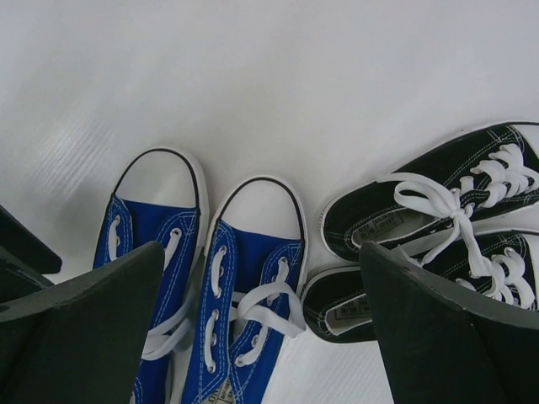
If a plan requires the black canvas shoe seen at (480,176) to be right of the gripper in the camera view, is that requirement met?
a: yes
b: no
a
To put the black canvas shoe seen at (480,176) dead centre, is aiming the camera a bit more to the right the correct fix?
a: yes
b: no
a
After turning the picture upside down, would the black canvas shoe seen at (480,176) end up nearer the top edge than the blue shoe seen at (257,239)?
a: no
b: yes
a
